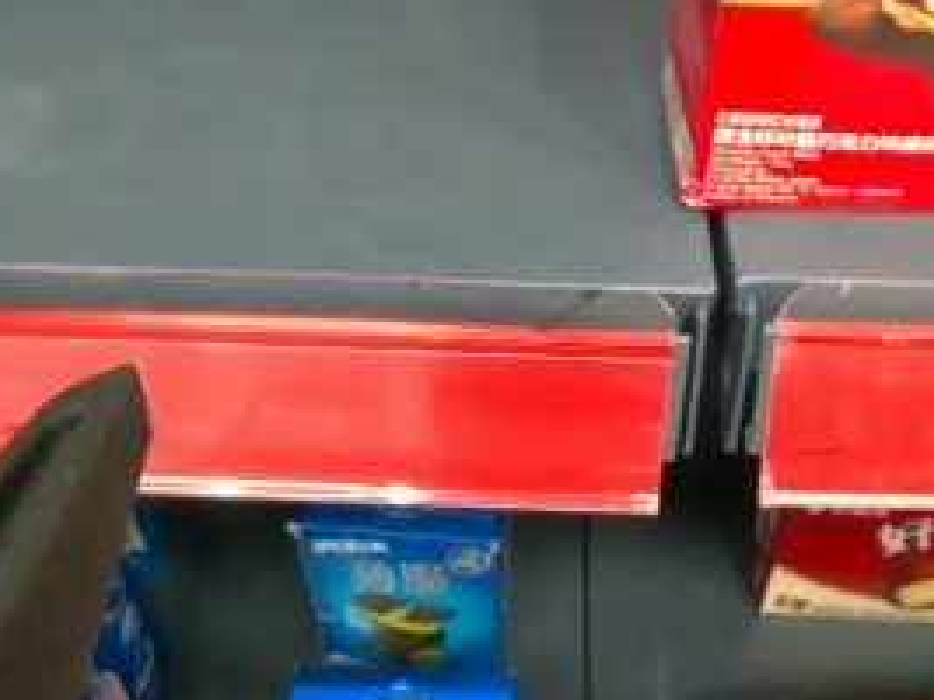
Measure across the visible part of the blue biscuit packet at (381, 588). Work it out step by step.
True size ≈ 9.6 cm
Edge pixels: (309, 588), (501, 588)
Apparent size = 501 - 309 = 192 px
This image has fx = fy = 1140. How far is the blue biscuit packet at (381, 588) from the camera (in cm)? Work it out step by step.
Depth = focal length · true size / apparent size = 1140 · 9.6 / 192 = 57.0 cm
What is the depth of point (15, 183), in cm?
25.8
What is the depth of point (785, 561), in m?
0.620
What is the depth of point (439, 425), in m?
0.241
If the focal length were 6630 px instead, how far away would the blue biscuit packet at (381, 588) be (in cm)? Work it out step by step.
Depth = focal length · true size / apparent size = 6630 · 9.6 / 192 = 331.5 cm
